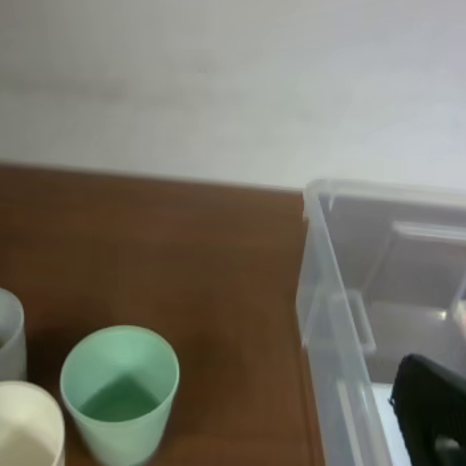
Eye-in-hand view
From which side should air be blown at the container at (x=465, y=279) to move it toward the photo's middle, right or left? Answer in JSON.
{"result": "right"}
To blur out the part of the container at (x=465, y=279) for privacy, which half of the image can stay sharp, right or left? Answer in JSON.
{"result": "left"}
